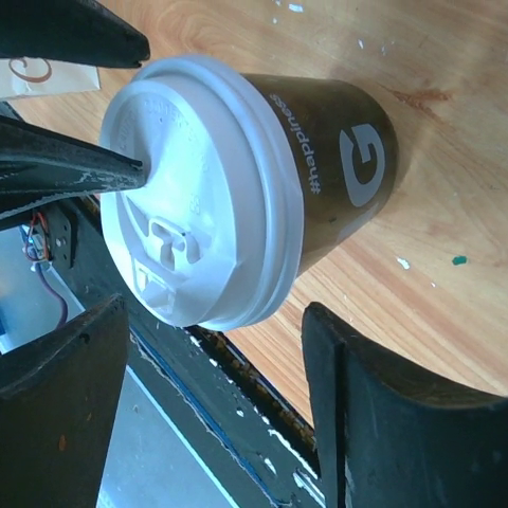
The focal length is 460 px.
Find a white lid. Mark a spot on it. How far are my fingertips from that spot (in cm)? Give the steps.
Where the fingertips would meet: at (214, 306), depth ≈ 14.9 cm
White lid: at (204, 246), depth ≈ 13.4 cm
Ahead = object depth − fingertip depth = 13.4 − 14.9 = -1.5 cm
Right of the fingertips ≈ -0.2 cm
Down from the fingertips ≈ -2.0 cm
Straight-line distance = √(ahead² + right² + down²) = √((-1.5)² + (-0.2)² + (-2.0)²) = 2.5 cm
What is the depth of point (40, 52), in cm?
15.5
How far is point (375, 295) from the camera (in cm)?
22.2
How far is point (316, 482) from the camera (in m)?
0.305
